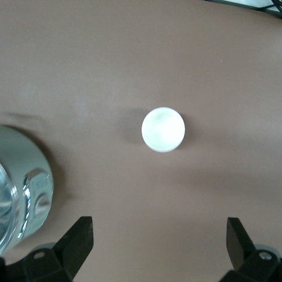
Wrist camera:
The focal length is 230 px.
the pot seen at <13, 188> left-right offset from the fingertips (cm; count right as positive): -24.1
jaw tips to the pot seen at <13, 188> forward along the gripper's axis (cm): 18.6
